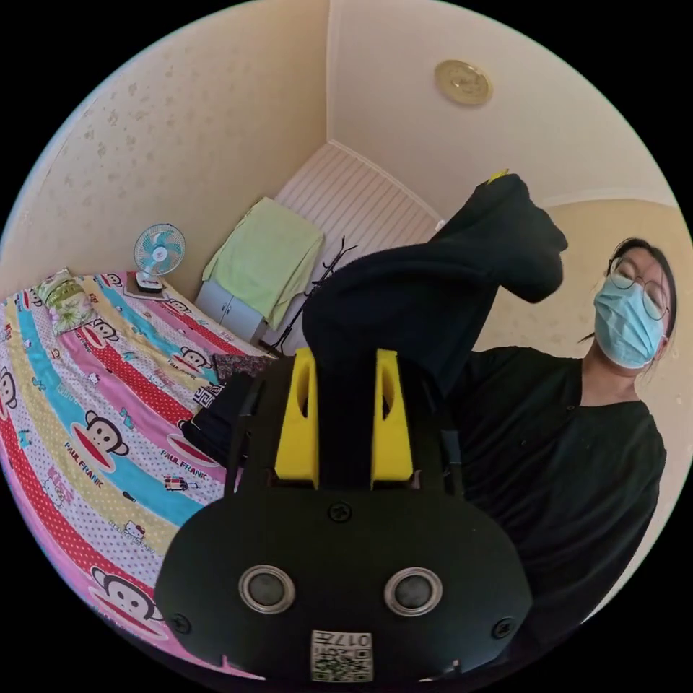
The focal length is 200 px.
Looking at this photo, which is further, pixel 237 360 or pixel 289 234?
pixel 289 234

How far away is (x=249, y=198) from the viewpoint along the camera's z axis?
5.268 ft

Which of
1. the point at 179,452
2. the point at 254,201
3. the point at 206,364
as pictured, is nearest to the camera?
the point at 179,452

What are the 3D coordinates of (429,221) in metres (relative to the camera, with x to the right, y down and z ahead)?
(1.039, -1.723, 2.197)

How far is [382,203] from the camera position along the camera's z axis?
6.863ft

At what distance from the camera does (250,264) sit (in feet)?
5.950

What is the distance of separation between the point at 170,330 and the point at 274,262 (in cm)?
133.0

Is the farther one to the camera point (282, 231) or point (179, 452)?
point (282, 231)

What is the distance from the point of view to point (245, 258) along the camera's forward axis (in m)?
1.789

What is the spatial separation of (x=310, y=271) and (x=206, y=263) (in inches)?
44.27

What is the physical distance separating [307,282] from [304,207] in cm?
95.2

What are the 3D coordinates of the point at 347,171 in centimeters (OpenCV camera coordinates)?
(-1.9, -227.5, 193.2)

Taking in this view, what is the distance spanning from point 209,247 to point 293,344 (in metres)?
1.555

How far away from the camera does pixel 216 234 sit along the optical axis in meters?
1.531

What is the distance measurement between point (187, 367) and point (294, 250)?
1.609m

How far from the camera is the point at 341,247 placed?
7.143ft

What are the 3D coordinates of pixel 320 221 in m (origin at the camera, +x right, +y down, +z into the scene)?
(-0.331, -1.556, 2.081)

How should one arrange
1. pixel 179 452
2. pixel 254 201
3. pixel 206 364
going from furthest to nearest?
pixel 254 201
pixel 206 364
pixel 179 452

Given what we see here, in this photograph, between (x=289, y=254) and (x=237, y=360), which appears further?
(x=289, y=254)

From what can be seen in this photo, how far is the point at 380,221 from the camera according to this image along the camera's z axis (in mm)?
2153

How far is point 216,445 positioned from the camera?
0.518 m

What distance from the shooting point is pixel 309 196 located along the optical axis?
78.31 inches

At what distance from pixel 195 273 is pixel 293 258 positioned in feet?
3.355
